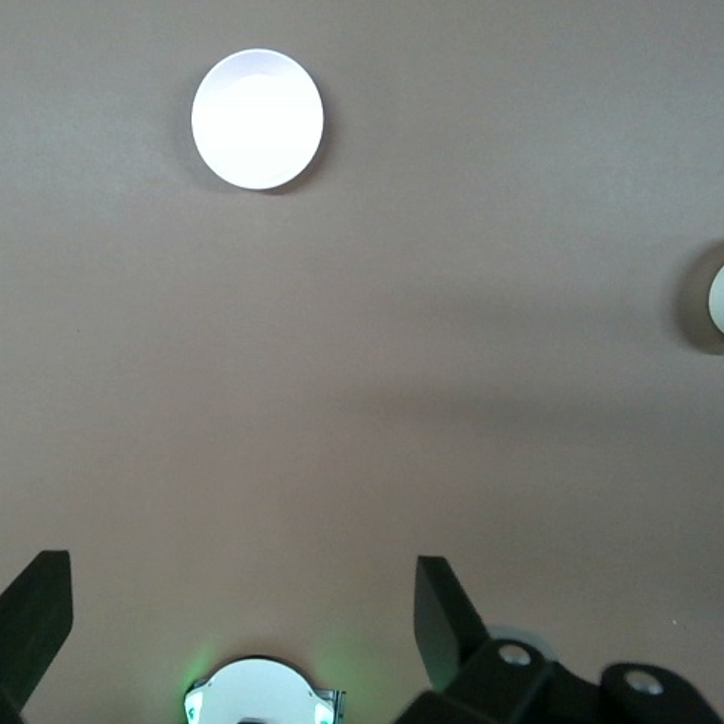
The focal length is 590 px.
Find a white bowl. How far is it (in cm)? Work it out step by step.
Position in the image: (257, 106)
Edge pixels: (210, 72), (305, 167)
Apparent size = sqrt((305 - 210)**2 + (167 - 72)**2) = 134 px
Physical size ~ 12.2 cm
Distance = focal length * physical size / apparent size = 590 * 12.2 / 134 = 53.7 cm
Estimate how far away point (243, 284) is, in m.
0.611
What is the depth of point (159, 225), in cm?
60.2
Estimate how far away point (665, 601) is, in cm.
66.6
